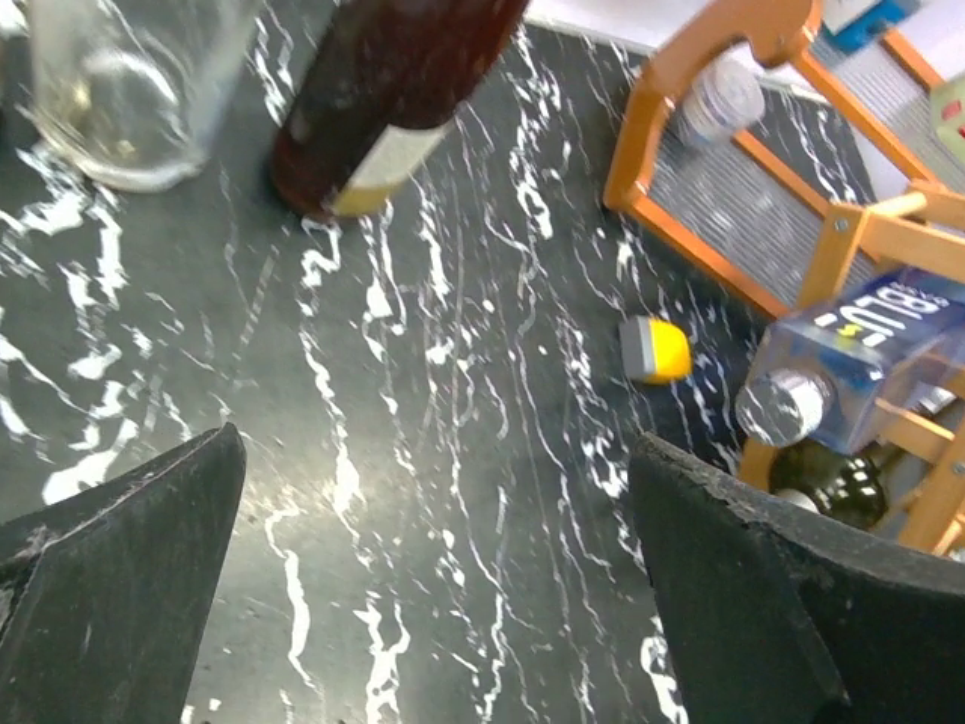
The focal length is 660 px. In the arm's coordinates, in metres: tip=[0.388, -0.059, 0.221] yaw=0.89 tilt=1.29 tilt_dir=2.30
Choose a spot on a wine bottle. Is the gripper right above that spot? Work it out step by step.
Wine bottle: pixel (410, 52)
Going straight down, the gripper lands at: (232, 538)
Error right in the image ~ 0.018 m
Error up in the image ~ 0.182 m
Image right, in the arm's axes = (cos(yaw), sin(yaw)) = (cos(0.89), sin(0.89)) = (0.629, 0.777)
Image up, in the arm's axes = (-sin(yaw), cos(yaw)) = (-0.777, 0.629)
Move = error right * image right + error up * image up = 0.018 * (0.629, 0.777) + 0.182 * (-0.777, 0.629) = (-0.130, 0.128) m
Goal = tip + move = (0.388, -0.059) + (-0.130, 0.128) = (0.258, 0.069) m
Distance to move = sqrt((-0.130)**2 + 0.128**2) = 0.182 m
Lined up (within 0.02 m)? 0.182 >= 0.02, so no
